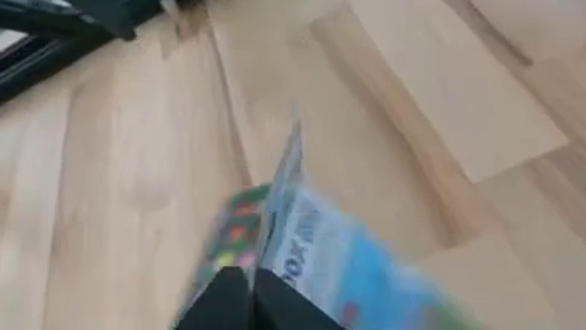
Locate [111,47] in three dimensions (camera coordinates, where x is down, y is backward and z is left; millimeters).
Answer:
(-106, -476, 164)

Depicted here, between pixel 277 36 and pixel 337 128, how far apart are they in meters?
0.112

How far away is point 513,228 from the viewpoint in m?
0.226

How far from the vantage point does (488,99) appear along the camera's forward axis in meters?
0.274

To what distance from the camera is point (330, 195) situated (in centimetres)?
27.0

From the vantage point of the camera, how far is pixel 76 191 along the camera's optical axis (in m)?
0.352

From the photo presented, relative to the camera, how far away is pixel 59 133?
0.414m

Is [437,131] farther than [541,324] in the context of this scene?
Yes

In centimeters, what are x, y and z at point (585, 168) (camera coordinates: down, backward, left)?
(0.2, -23.3, -11.2)

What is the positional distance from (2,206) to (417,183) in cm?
29.8

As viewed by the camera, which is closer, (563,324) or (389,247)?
(563,324)

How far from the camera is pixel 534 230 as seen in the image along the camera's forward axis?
0.729ft

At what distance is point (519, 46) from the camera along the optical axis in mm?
290

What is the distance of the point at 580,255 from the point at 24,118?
425 mm

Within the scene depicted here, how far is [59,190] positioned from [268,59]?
171 mm

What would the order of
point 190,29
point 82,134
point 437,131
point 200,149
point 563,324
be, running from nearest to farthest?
point 563,324 < point 437,131 < point 200,149 < point 82,134 < point 190,29

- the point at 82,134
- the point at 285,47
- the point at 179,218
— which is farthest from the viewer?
the point at 82,134

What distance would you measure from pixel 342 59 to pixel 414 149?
0.091 meters

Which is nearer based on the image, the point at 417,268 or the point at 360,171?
the point at 417,268

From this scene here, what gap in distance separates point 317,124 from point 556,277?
14.2 cm

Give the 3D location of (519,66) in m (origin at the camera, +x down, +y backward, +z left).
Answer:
(-0.046, -0.281, -0.105)

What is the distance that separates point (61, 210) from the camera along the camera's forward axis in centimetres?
34.6

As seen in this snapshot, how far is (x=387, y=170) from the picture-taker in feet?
0.878
